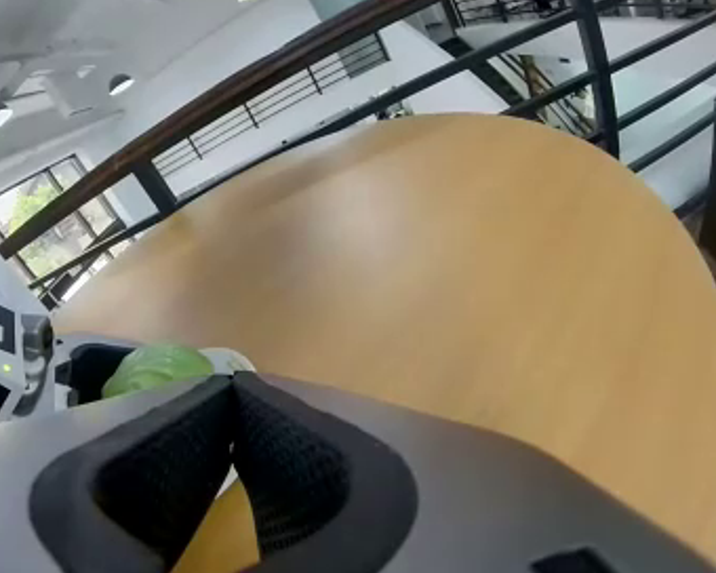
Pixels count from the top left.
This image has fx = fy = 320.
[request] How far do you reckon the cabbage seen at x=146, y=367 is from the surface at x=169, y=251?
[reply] 0.46 m
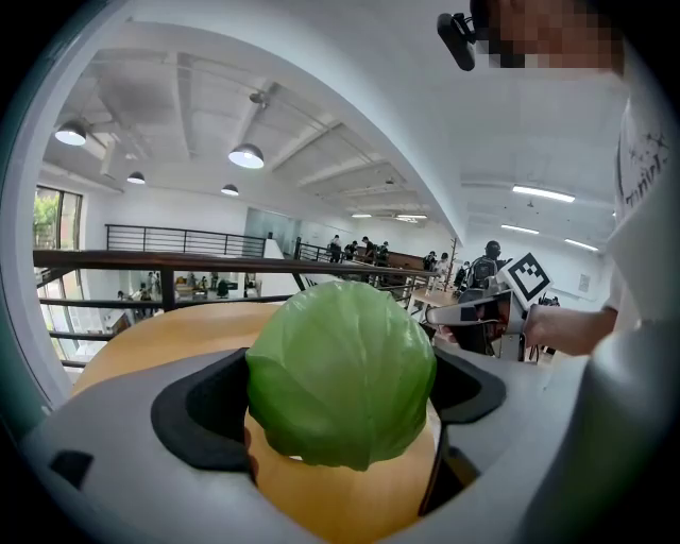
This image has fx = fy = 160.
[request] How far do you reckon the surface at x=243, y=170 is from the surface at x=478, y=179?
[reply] 7.20 m
